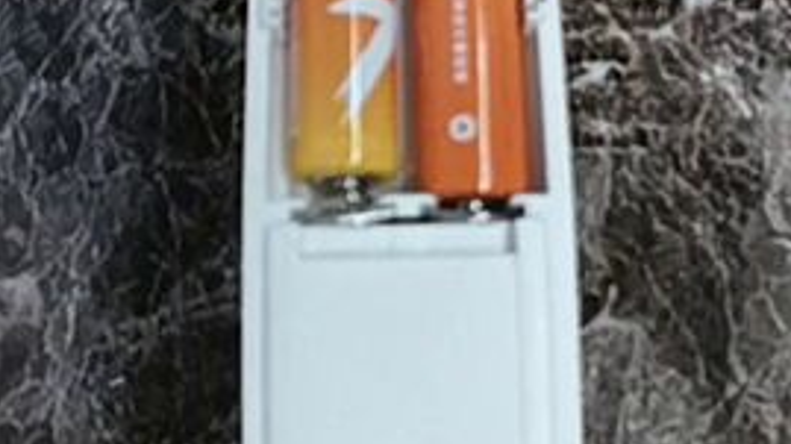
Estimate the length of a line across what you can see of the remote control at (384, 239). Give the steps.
True size ≈ 2.9 cm
Opposite edges: (243, 242), (575, 237)
Size in the image = sqrt((575 - 243)^2 + (242 - 237)^2) = 332 px
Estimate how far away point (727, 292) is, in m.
0.143
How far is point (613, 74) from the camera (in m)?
0.155
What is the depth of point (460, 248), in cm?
8.7
